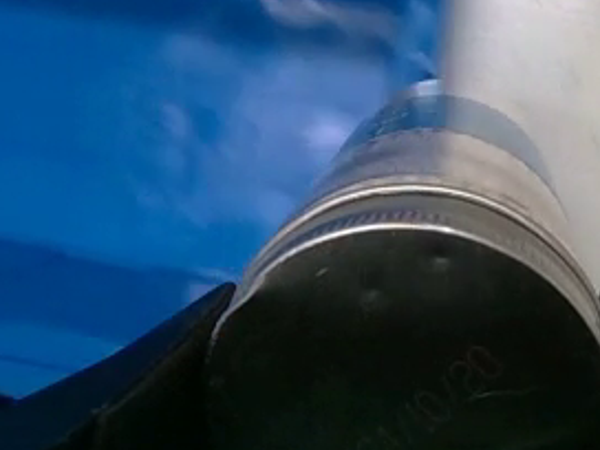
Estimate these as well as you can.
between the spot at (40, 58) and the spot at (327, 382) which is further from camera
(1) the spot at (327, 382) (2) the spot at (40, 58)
2
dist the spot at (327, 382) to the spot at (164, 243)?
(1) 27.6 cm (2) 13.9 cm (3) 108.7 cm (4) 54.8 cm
1
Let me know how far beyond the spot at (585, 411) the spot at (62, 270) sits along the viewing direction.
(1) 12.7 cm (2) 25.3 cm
2
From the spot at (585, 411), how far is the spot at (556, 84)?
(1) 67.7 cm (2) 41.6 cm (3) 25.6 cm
3
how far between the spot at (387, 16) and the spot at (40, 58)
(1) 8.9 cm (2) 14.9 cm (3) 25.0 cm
2
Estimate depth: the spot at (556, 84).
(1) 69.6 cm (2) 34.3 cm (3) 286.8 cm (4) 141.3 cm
2
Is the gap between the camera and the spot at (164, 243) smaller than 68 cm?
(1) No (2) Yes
2
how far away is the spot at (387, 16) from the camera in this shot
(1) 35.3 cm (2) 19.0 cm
1
